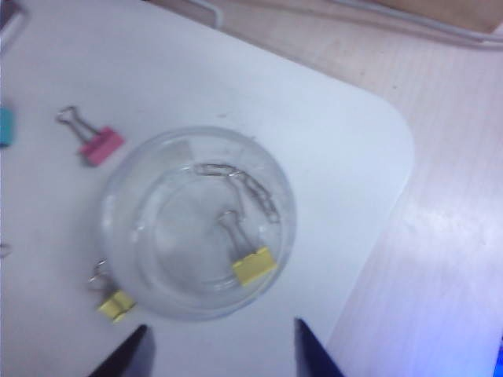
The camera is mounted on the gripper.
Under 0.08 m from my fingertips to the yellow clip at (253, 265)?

no

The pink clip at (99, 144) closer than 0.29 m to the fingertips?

yes

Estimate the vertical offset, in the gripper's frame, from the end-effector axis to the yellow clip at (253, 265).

down: 0.075 m

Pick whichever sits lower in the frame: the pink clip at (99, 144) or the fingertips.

the fingertips

